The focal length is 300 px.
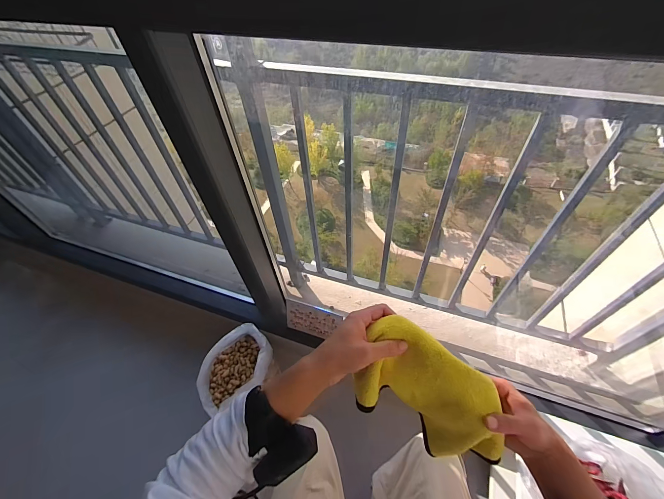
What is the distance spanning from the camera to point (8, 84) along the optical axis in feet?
3.303

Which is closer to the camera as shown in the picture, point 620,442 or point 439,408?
point 439,408

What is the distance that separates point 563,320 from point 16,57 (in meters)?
2.322

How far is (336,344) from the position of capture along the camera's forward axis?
13.67 inches

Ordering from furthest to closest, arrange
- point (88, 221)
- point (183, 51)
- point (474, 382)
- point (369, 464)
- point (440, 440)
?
point (88, 221) → point (369, 464) → point (183, 51) → point (440, 440) → point (474, 382)

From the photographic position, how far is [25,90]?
101.2cm

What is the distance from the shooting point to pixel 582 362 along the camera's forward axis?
3.355 feet

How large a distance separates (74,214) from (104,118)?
73.6 cm

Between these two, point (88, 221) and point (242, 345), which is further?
point (88, 221)

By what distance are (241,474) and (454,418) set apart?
24.3cm

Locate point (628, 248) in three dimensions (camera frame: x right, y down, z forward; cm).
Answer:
(108.0, -0.3, 110.3)

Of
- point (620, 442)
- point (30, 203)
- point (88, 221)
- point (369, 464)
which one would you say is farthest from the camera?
point (88, 221)

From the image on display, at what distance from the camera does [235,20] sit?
1.440 feet

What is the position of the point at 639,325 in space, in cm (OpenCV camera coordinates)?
(97.2, 24.0, 96.0)

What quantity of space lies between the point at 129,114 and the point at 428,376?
111.6 cm

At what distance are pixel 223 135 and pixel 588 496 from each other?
71.2 centimetres

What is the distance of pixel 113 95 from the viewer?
90.4 cm

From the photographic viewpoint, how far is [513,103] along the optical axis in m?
0.388

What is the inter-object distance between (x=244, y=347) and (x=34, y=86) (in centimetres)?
112.0

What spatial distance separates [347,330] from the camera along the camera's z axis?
14.05 inches

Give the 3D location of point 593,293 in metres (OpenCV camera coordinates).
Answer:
(1.100, 0.186, 1.274)

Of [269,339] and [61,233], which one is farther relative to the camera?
[61,233]

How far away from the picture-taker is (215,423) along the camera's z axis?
33.1cm
